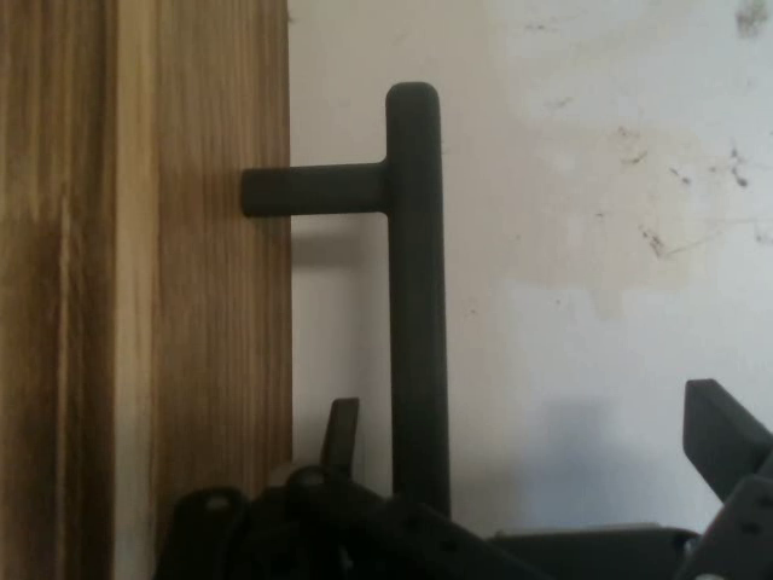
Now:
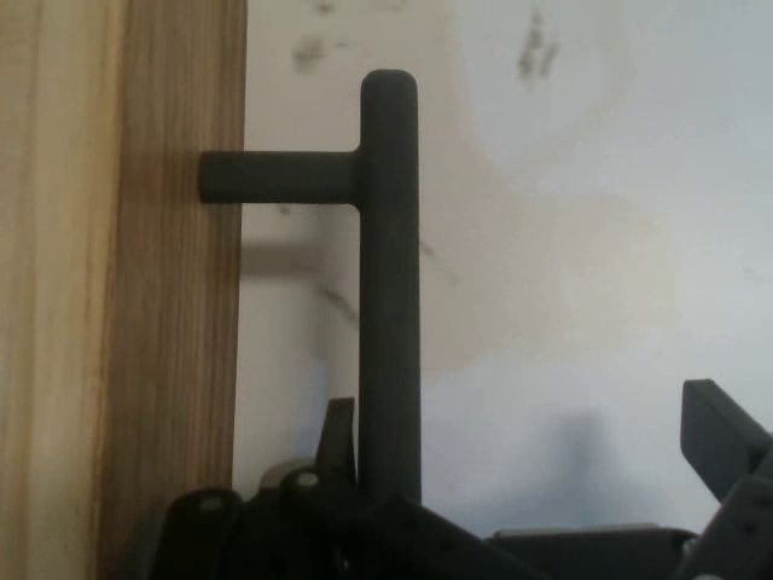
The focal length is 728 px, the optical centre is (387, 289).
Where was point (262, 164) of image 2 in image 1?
moved
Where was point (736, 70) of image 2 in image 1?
out of view
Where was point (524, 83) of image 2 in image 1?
out of view
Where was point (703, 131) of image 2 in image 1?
out of view
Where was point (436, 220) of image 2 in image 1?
out of view
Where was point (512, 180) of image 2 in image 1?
out of view
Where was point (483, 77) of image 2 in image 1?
out of view
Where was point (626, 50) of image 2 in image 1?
out of view
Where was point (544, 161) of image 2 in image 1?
out of view
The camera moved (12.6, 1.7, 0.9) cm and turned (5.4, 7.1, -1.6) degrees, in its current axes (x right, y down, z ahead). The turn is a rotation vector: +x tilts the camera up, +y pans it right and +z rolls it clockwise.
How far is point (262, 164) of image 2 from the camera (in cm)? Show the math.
Match in image 1: it moved, so can't triangulate
Depth ≈ 16.0 cm
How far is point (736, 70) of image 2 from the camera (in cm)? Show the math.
Match in image 1: out of view, so can't triangulate
Depth ≈ 26.3 cm
